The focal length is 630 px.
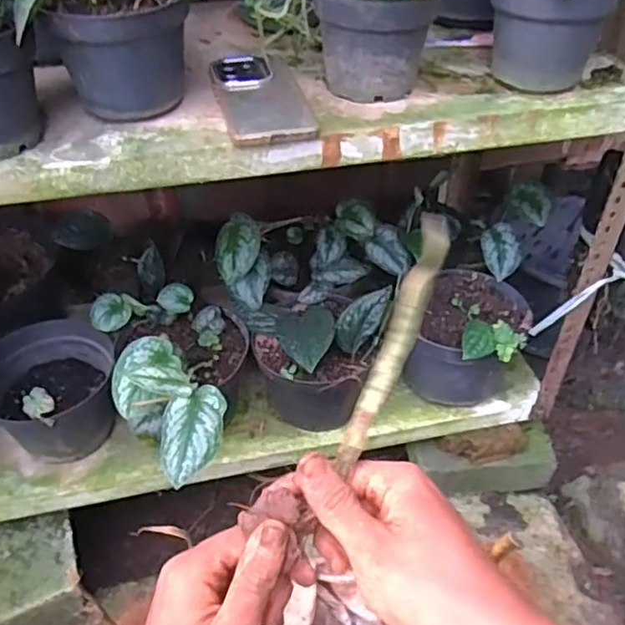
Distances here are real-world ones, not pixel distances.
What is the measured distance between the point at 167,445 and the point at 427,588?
1.275 feet

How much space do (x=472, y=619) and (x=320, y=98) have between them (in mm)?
478

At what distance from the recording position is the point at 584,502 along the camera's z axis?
1.02 m

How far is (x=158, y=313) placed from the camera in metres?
0.83

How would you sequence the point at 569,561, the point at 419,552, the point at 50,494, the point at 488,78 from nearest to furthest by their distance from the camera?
1. the point at 419,552
2. the point at 488,78
3. the point at 50,494
4. the point at 569,561

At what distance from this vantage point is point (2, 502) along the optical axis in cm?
79.1

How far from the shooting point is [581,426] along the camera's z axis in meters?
1.19

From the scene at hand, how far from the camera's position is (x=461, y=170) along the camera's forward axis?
1.07m

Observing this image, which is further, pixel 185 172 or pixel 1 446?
pixel 1 446

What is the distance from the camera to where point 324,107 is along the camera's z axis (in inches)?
23.61

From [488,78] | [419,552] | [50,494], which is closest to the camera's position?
[419,552]

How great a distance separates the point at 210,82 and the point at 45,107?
0.16 meters

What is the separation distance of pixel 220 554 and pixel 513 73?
51.6 centimetres

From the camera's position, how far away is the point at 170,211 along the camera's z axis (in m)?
1.12

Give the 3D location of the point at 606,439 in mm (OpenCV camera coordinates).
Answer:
(556, 240, 1199)

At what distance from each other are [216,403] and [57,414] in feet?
0.70

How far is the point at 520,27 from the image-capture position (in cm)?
58.3

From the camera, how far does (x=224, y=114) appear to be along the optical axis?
0.57 metres

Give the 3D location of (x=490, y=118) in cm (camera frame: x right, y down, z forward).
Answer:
(16.4, -17.9, 58.5)

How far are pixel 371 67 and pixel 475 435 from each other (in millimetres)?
544

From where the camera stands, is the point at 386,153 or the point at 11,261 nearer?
the point at 386,153

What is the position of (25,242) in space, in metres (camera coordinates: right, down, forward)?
(-0.436, -0.106, 0.957)

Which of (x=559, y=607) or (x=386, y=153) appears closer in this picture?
(x=386, y=153)
